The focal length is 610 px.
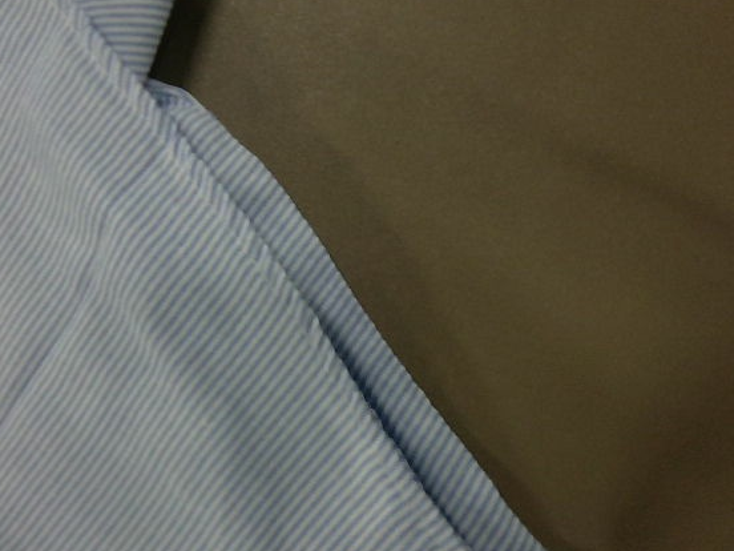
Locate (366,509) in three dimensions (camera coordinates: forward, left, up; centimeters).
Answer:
(14.9, 0.0, -5.7)

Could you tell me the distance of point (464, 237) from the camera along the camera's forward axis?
0.517ft

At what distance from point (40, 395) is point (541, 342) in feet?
0.447

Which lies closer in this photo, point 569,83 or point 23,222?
point 569,83

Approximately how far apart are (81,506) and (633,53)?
18.5 cm

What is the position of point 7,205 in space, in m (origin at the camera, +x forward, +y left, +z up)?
(0.179, 0.105, 0.020)

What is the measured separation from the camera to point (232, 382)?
0.515ft

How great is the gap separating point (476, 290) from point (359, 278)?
0.101ft

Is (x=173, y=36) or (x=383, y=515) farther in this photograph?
(x=173, y=36)

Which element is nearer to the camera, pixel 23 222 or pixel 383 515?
pixel 383 515

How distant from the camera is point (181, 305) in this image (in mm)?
160

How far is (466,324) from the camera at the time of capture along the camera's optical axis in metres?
0.156

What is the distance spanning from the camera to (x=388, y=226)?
0.531 ft

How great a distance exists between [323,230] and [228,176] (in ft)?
0.096

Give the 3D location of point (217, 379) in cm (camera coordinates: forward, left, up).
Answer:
(15.7, 3.8, -2.7)

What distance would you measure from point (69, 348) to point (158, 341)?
2.9 cm

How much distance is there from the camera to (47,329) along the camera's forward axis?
0.565ft

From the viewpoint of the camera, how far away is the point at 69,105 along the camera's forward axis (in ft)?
0.560

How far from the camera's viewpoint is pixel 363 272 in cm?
16.3

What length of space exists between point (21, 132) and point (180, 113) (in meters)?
0.049

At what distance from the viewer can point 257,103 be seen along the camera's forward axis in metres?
0.172
